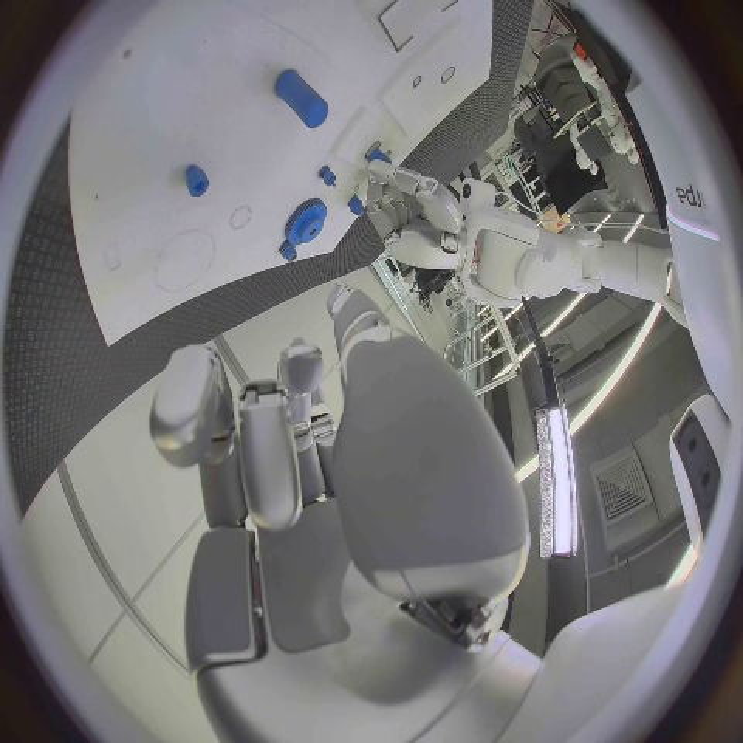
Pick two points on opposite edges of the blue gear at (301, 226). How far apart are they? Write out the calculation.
True size ≈ 6.1 cm
Opposite edges: (287, 241), (324, 205)
Size in pixels = √((324 - 287)² + (241 - 205)²) = 52 px
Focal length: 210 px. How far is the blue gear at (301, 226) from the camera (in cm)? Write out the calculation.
Depth = focal length × true size / size in pixels = 210 × 6.1 / 52 = 24.6 cm
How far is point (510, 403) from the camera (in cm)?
238.0
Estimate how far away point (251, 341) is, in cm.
101.9
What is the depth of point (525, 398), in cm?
224.6
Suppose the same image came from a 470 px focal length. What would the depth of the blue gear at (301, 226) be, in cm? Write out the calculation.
Depth = focal length × true size / size in pixels = 470 × 6.1 / 52 = 55.1 cm
